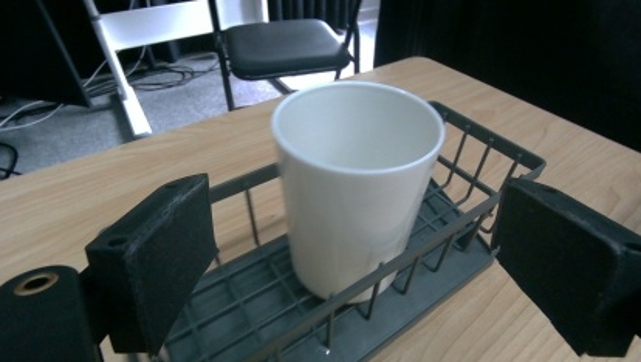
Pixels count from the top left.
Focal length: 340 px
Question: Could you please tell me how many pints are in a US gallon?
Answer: There are eight pints in a US gallon.

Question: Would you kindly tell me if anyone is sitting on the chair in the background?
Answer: No, nobody is sitting on the chair.

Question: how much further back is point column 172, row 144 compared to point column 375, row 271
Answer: 0.239 meters

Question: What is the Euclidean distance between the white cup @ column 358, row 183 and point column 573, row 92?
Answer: 1.319 meters

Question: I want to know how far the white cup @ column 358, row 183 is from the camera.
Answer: 0.121 meters

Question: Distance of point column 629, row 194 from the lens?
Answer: 0.327 meters

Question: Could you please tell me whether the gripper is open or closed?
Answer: It is open.

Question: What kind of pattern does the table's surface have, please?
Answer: A light wood grain.

